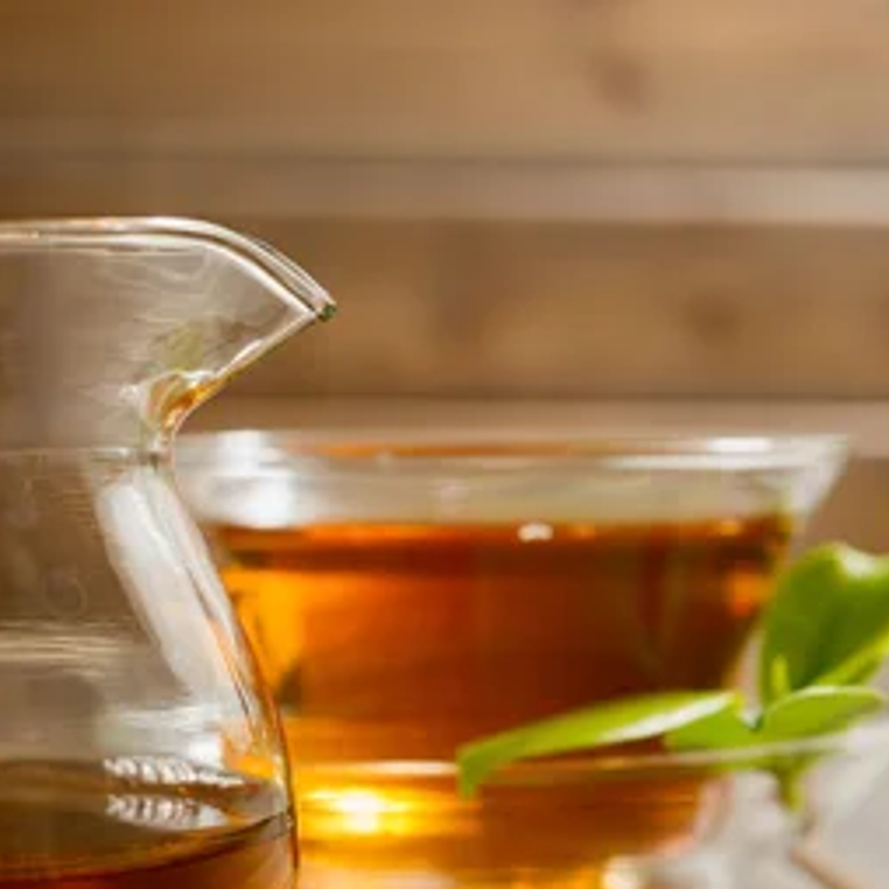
**Question:** how far away is the teacup rim at (498, 453) from the camera in this shot
Give it in millimeters.
**Answer:** 560 mm

**Question:** Who is nearer to the camera, pixel (40, 834) or pixel (327, 635)?
**Answer:** pixel (40, 834)

**Question:** Which is nearer to us in this shot, the glass teacup or pixel (40, 768)?
**Answer:** pixel (40, 768)

**Question:** camera to pixel (383, 666) distance pls
Give it in millimeters.
**Answer:** 551 mm

